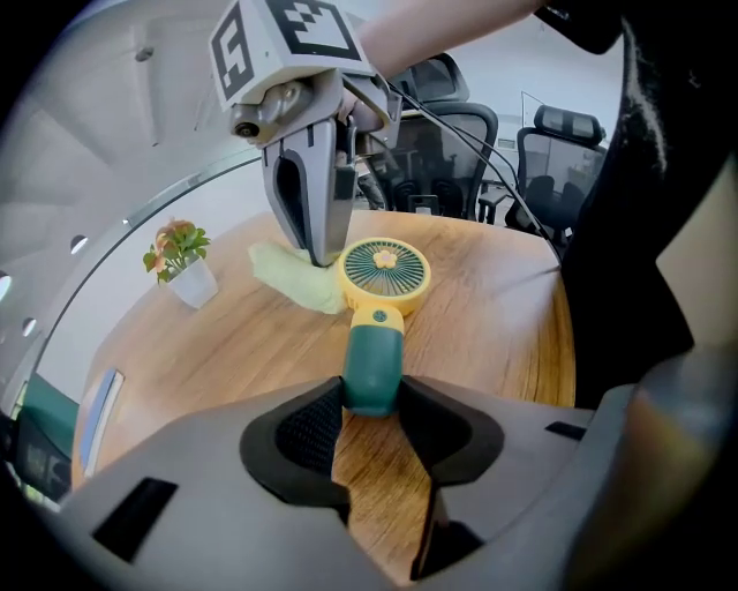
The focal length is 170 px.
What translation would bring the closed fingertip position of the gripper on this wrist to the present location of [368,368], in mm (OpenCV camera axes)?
(-8, -10, -13)

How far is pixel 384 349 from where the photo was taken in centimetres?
10.2

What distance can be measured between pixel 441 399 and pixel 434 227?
0.921ft

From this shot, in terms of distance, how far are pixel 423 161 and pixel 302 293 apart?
677mm

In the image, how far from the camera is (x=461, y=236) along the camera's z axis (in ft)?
0.814

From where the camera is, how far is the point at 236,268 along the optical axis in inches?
11.90

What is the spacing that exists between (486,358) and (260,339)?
0.209 metres

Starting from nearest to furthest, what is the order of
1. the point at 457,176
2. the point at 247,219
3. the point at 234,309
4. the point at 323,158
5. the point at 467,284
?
the point at 323,158
the point at 467,284
the point at 234,309
the point at 457,176
the point at 247,219

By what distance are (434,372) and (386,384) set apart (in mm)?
46

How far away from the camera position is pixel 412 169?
0.575 meters

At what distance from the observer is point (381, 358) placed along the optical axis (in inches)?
3.91

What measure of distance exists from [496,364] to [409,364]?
0.068 meters

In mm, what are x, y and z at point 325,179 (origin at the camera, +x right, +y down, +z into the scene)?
(-26, -71, 95)

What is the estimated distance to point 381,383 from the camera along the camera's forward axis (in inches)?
3.64

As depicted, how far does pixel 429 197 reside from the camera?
638 millimetres

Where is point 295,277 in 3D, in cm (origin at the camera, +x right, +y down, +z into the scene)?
(-5.6, -1.3, 12.9)

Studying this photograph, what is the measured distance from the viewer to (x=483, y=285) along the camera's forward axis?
16.9 cm

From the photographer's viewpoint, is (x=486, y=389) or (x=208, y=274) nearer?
(x=486, y=389)

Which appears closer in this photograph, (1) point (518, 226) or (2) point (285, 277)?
(2) point (285, 277)

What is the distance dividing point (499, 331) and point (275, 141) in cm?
24.2

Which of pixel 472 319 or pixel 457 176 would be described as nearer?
pixel 472 319

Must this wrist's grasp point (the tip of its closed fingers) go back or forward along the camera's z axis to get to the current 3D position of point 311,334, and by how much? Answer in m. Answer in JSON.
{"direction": "forward", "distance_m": 0.048}

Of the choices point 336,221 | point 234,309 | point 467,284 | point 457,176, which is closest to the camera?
point 336,221

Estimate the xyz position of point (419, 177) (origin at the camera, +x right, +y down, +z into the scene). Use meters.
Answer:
(0.200, -0.457, 0.592)

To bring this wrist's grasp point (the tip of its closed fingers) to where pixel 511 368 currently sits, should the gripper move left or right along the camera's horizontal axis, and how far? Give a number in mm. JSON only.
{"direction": "right", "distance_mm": 101}

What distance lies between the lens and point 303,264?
0.133m

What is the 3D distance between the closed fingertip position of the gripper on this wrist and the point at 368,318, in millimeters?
39
